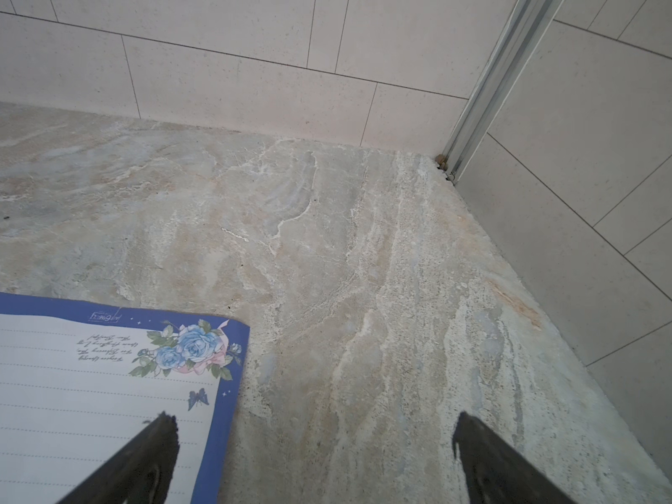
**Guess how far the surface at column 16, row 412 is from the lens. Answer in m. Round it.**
Approx. 0.13 metres.

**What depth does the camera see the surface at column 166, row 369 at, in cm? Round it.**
Approx. 16 centimetres.

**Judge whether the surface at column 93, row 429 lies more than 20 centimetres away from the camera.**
Nope.

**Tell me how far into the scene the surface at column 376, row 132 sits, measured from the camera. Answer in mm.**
Approx. 448 millimetres.

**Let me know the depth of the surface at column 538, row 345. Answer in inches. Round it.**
Approx. 10 inches.

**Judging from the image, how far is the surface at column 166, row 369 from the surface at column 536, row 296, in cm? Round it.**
Approx. 39 centimetres.

